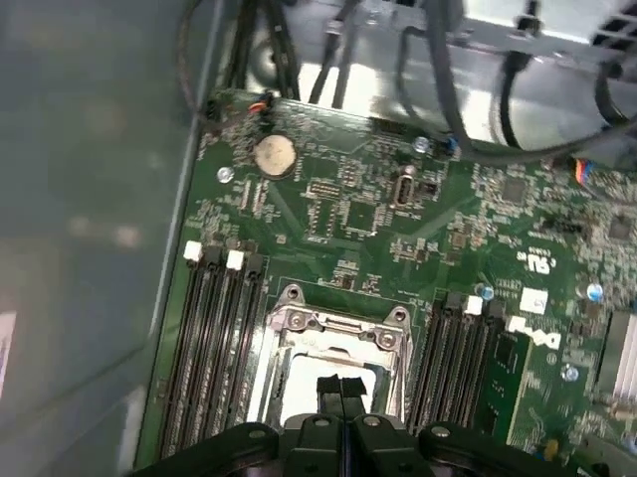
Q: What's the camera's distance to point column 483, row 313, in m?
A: 0.192m
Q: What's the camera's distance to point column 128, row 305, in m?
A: 0.168m
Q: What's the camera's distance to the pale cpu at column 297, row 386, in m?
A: 0.196m
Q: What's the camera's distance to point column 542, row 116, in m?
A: 0.215m
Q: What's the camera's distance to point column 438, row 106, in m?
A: 0.214m
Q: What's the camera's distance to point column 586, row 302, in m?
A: 0.201m
